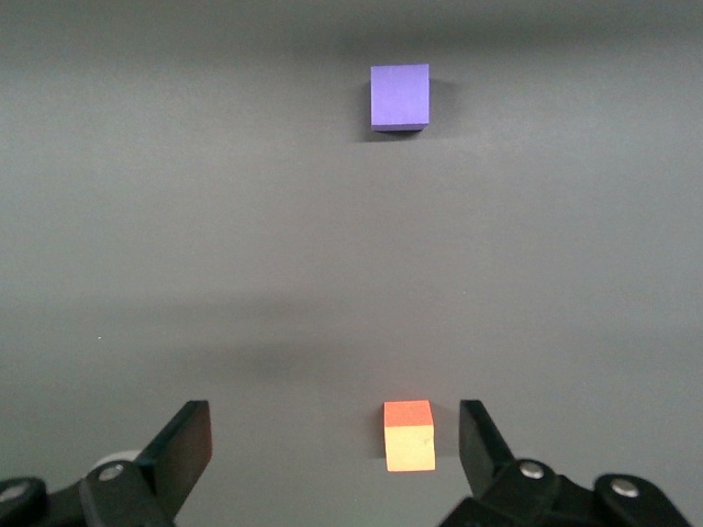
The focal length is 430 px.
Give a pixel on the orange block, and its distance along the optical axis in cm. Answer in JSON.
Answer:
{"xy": [409, 435], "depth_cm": 53.0}

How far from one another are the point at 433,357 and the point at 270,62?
0.425 meters

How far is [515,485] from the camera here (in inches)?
3.93

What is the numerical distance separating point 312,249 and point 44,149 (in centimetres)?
37.1

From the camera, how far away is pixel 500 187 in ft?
1.708

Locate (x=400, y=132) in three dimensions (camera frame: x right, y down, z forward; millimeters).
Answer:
(56, -161, 515)

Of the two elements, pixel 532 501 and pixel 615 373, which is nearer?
pixel 532 501

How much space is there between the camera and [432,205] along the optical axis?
530mm

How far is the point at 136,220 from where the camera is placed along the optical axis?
0.554 metres

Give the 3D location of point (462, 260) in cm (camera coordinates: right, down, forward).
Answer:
(13.8, -0.6, 54.0)

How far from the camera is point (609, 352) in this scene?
0.550m

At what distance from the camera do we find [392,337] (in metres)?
0.564

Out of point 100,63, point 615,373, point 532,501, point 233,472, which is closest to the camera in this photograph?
point 532,501

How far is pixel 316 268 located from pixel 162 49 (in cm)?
32.8

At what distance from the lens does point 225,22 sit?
0.504 m

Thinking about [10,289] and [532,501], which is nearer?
[532,501]

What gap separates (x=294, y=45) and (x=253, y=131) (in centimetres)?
11.2

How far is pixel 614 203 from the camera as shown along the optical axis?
516 millimetres

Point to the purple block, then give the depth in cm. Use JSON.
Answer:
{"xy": [400, 98], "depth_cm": 45.9}
